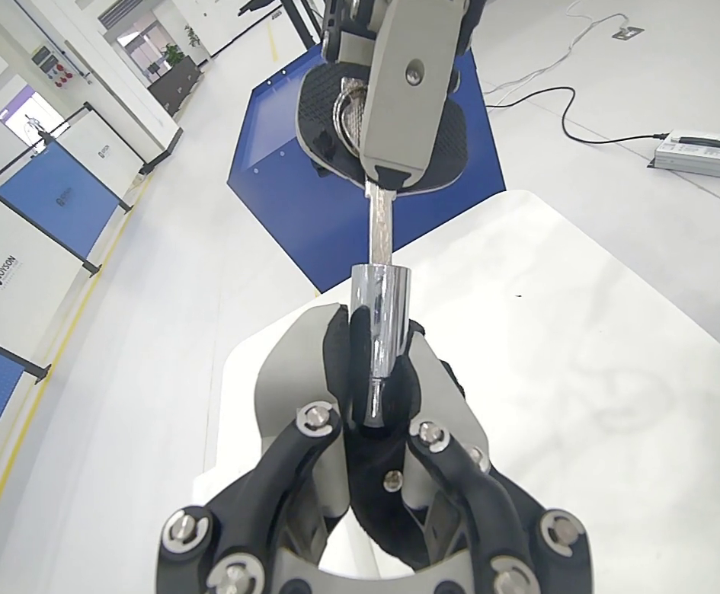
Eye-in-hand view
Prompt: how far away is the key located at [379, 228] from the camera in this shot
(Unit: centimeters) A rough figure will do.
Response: 12 centimeters

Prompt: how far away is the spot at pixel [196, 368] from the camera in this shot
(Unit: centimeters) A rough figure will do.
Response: 184 centimeters

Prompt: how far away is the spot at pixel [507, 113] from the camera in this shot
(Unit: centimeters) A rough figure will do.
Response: 199 centimeters

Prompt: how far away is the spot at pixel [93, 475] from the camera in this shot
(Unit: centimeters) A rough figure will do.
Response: 169 centimeters

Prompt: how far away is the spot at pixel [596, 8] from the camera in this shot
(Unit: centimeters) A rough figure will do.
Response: 230 centimeters

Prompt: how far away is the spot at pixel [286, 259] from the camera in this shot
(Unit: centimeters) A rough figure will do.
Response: 210 centimeters

